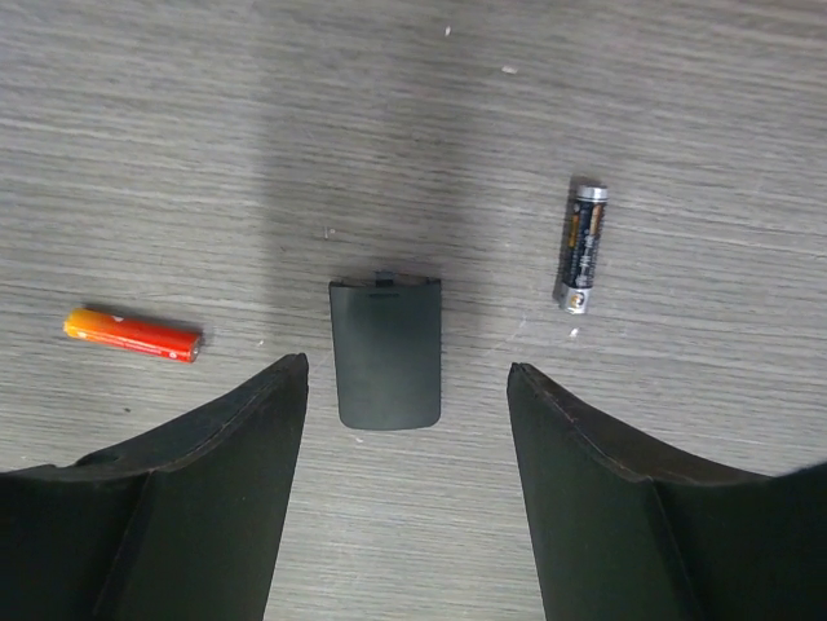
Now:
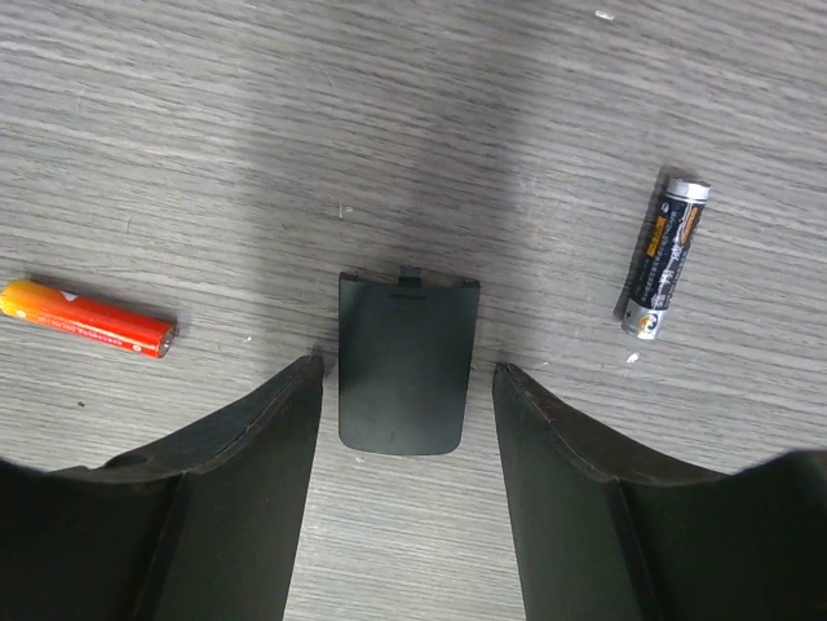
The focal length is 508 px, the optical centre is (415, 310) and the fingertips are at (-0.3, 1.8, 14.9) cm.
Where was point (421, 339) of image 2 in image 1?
[398, 330]
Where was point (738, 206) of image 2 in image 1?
[636, 202]
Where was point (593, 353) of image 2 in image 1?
[541, 331]
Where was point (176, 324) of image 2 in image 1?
[202, 334]
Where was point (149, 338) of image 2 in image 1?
[181, 347]
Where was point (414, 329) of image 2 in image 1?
[391, 321]
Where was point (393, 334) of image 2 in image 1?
[375, 327]
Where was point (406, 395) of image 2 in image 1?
[391, 380]
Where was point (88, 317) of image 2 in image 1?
[133, 334]
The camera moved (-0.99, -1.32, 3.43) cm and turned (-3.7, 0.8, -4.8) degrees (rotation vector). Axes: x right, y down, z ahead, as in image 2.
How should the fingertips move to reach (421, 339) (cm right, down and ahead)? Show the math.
In image 1: (398, 330)
Lens distortion: small
Without the rotation = (398, 330) rotated by (3.7, -0.8, 4.8) degrees = (391, 295)
Shift in y = 295 - 339 = -44 px
Pixels from centre = 295 - 310 = -15 px
Depth = (focal length * move down - pixels from centre * move ahead) / shift = (508 * (-1.32) - (-15) * 3.43) / (-44) = (-670.56 - (-51.45)) / (-44) = -619.11 / (-44) = 14.1 cm
Right of the camera = (x - centre x) * depth / focal length = (421 - 415) * 14.1 / 508 = 0.2 cm
Down from the camera = (y - centre y) * depth / focal length = (339 - 310) * 14.1 / 508 = 0.8 cm
Offset = (right, down, depth) - fingertips = (0.2, 0.8, 14.1) - (-0.3, 1.8, 14.9) = (0.5, -1.0, -0.8) cm
Would the fingertips close on that exact spot? maybe
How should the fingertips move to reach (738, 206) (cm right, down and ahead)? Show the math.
In image 1: (636, 202)
Lens distortion: small
Without the rotation = (636, 202) rotated by (3.7, -0.8, 4.8) degrees = (640, 187)
Shift in x = 640 - 738 = -98 px
Pixels from centre = 640 - 415 = 225 px
Depth = (focal length * move right - pixels from centre * move ahead) / shift = (508 * (-0.99) - 225 * 3.43) / (-98) = (-502.92 - 771.75) / (-98) = -1274.67 / (-98) = 13.0 cm
Right of the camera = (x - centre x) * depth / focal length = (738 - 415) * 13.0 / 508 = 8.3 cm
Down from the camera = (y - centre y) * depth / focal length = (206 - 310) * 13.0 / 508 = -2.7 cm
Offset = (right, down, depth) - fingertips = (8.3, -2.7, 13.0) - (-0.3, 1.8, 14.9) = (8.6, -4.5, -1.9) cm
Would the fingertips close on that exact spot? no
